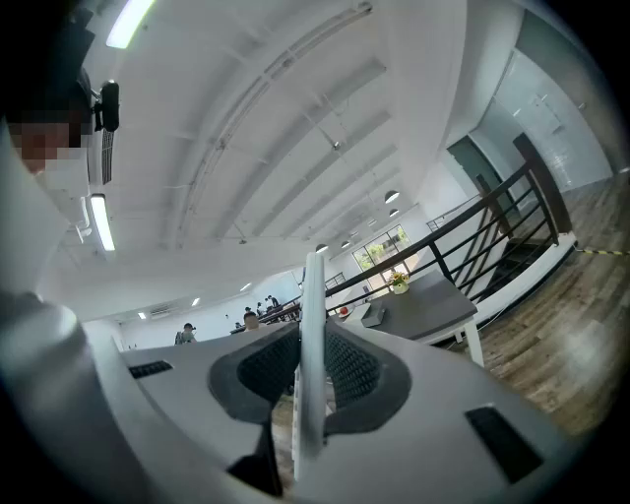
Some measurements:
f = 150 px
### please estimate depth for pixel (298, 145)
2.71 m

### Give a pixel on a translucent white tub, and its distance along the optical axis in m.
not found

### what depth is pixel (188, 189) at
2.13 m

